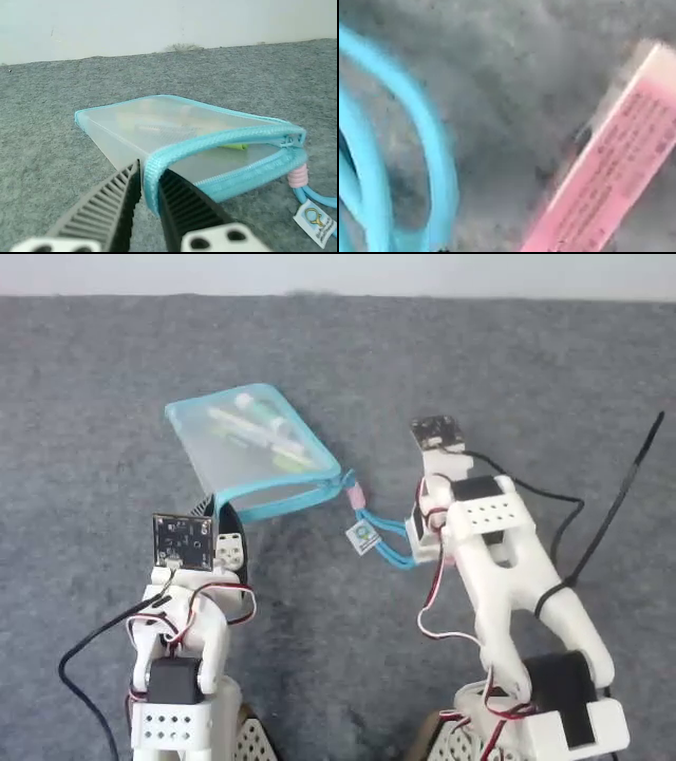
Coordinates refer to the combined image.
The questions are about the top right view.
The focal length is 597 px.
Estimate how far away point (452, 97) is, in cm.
14.0
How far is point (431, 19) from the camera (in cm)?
13.5
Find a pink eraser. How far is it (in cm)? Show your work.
Location: (619, 173)
Endpoints: (580, 150), (643, 190)
Size in the image = √((643 − 580)² + (190 − 150)²) = 75 px
Physical size ≈ 1.7 cm
Depth = focal length × physical size / size in the image = 597 × 1.7 / 75 = 13.5 cm
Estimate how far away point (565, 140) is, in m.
0.143
